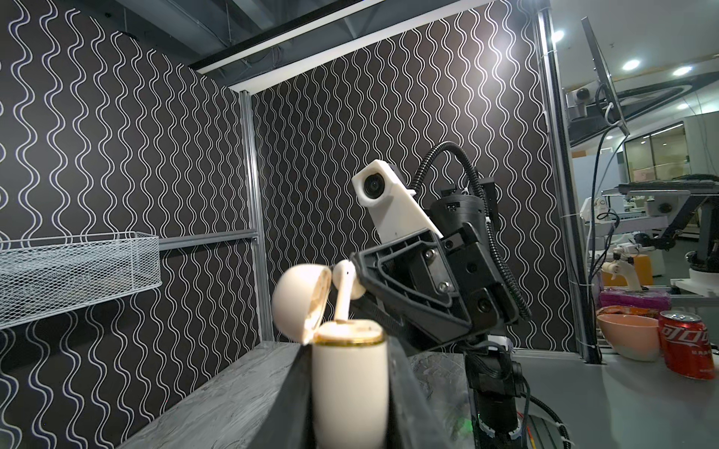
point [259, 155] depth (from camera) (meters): 1.054
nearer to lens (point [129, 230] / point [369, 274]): point [369, 274]
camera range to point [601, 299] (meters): 0.750
